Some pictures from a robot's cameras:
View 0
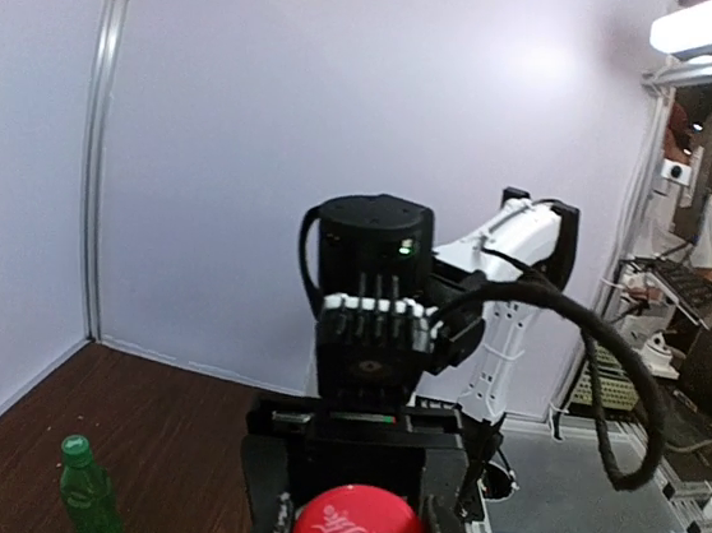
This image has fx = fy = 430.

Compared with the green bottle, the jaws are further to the right in the image.
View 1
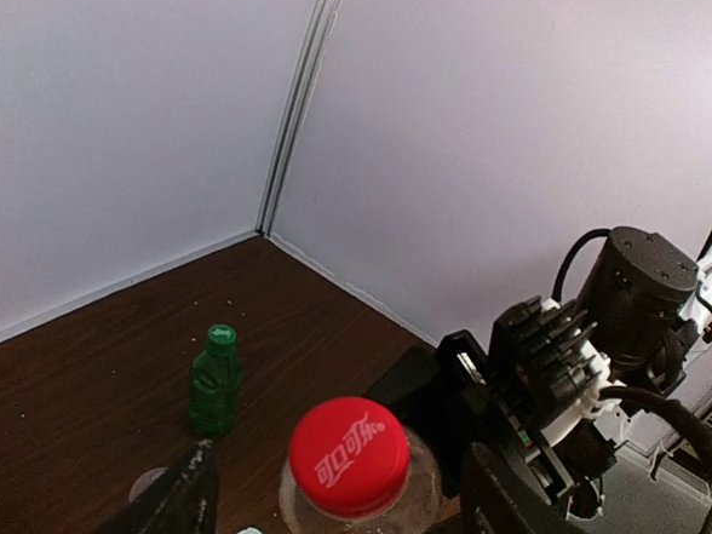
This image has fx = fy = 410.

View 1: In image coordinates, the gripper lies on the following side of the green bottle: right.
